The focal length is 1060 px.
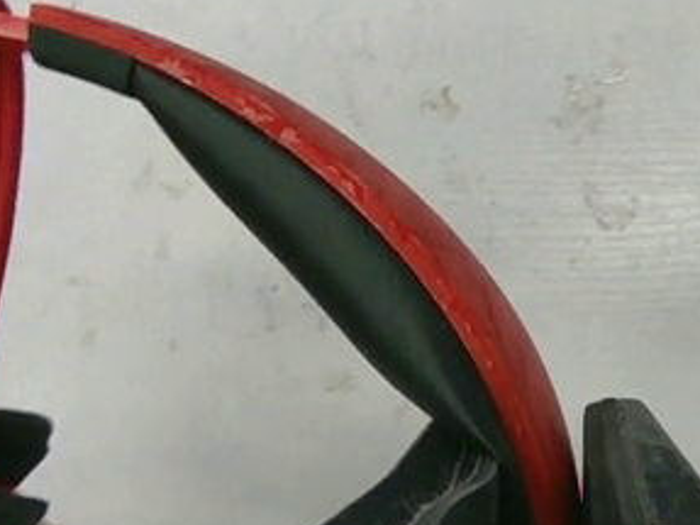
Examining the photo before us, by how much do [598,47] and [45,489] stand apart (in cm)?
38.0

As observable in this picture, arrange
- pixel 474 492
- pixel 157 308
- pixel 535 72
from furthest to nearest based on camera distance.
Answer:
pixel 157 308, pixel 535 72, pixel 474 492

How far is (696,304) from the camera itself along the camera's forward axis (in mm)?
399

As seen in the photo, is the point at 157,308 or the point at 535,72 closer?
the point at 535,72

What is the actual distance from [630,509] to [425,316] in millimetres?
35

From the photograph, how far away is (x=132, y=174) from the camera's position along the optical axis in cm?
57.6

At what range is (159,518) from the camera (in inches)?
22.00

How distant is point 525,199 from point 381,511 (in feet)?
1.169

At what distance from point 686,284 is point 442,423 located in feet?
1.005

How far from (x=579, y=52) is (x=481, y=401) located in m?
0.342

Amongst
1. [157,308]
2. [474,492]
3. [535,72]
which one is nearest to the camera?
[474,492]

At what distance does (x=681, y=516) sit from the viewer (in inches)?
3.57

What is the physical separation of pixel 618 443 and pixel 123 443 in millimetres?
487

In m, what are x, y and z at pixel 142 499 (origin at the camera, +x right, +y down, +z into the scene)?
(-0.101, 0.120, 0.565)

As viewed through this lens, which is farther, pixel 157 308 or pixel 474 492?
pixel 157 308

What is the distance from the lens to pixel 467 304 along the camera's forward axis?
0.118 meters

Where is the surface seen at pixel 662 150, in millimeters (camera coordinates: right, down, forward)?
(125, -45, 409)

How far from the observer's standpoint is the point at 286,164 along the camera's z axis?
127 mm

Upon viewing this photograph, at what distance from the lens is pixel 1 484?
0.232 meters

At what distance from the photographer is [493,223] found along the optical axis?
0.452 m

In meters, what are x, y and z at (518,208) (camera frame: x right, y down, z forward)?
(0.072, -0.023, 0.446)

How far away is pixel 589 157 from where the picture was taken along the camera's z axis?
1.402 ft
